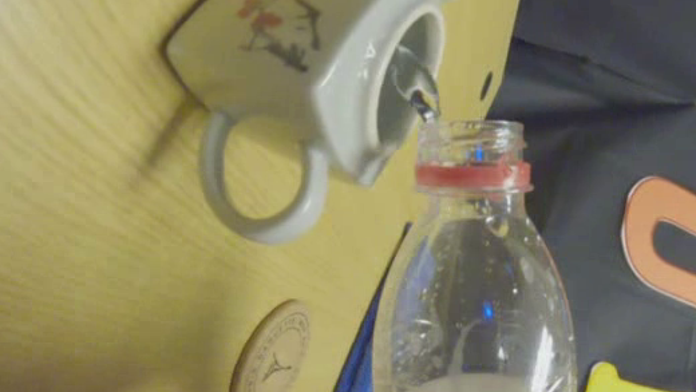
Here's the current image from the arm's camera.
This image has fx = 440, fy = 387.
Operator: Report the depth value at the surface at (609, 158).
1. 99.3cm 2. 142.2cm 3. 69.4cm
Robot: 3. 69.4cm
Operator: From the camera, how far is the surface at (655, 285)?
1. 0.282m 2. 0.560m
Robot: 2. 0.560m
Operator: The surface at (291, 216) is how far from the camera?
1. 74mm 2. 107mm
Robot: 2. 107mm
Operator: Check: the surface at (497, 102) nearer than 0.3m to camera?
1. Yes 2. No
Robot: 2. No
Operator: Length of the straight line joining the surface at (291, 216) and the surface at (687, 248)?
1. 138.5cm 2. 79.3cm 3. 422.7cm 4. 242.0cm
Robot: 2. 79.3cm
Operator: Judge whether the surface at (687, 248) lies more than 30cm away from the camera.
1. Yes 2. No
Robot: 1. Yes
